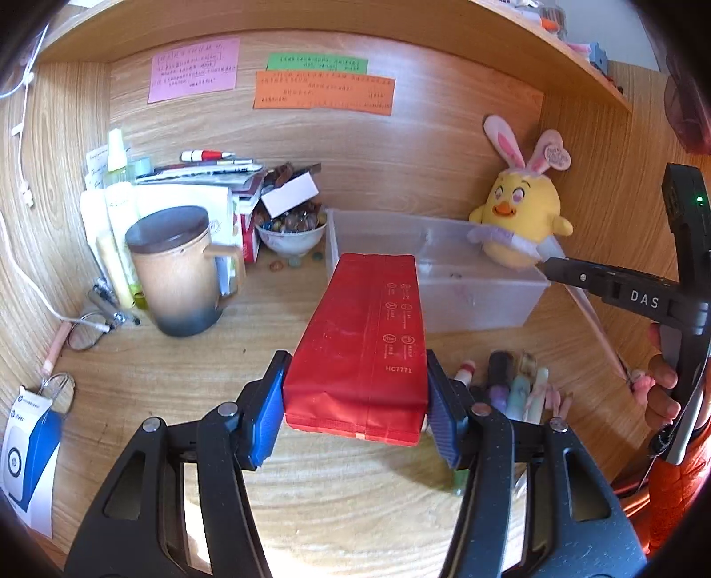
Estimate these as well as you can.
### Has the red pouch at 365,347 got more than 9 centimeters of space between it and the camera? Reply YES or NO.
YES

### How far does the camera sit from pixel 389,297? In cm, please. Round it. Digits only.
14

### Need depth of pixel 179,262 from the camera. In cm, please. Round it. Digits only.
20

### i need the depth for pixel 157,192
In cm, please. Round it. Digits only.
22

### Determine whether pixel 541,134 is positioned at a distance of less than 20 centimeters from the camera. Reply YES or NO.
NO

### the camera and pixel 202,389 less than 10 centimeters apart? Reply YES or NO.
NO

### What's the distance to pixel 473,128 from the camera position? In cm, please. Round it. Digits only.
39

